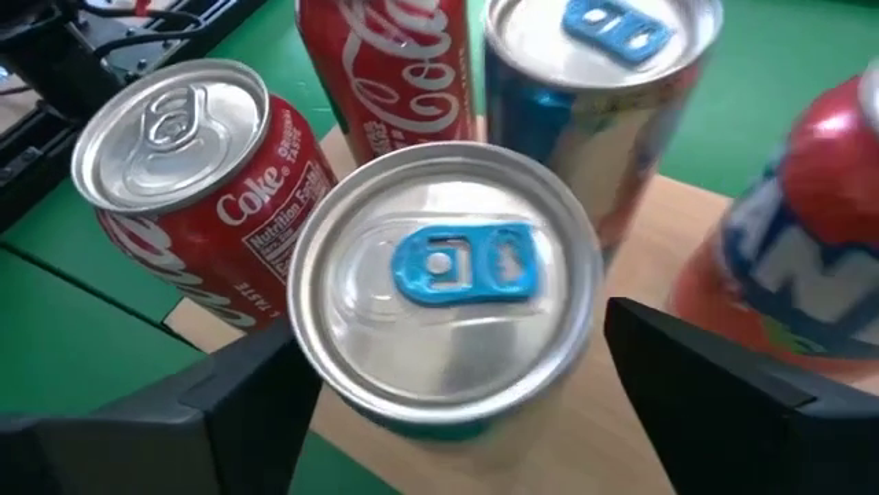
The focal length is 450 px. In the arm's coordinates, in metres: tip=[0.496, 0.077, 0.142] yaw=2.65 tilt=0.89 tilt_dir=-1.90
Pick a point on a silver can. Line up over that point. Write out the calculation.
Silver can: at (447, 275)
Where the gripper would land: (482, 324)
Error right in the image ≈ -0.003 m
Error up in the image ≈ -0.003 m
Image right, in the arm's axes = (cos(yaw), sin(yaw)) = (cos(2.65), sin(2.65)) = (-0.882, 0.472)
Image up, in the arm's axes = (-sin(yaw), cos(yaw)) = (-0.472, -0.882)
Move = error right × image right + error up × image up = -0.003 × (-0.882, 0.472) + (-0.003) × (-0.472, -0.882) = (0.004, 0.001) m
New position = tip + move = (0.496, 0.077) + (0.004, 0.001) = (0.500, 0.078) m
Length of the move = √(0.004² + 0.001²) = 0.004 m
Already lined up (within 0.02 m)? 0.004 < 0.02, so yes
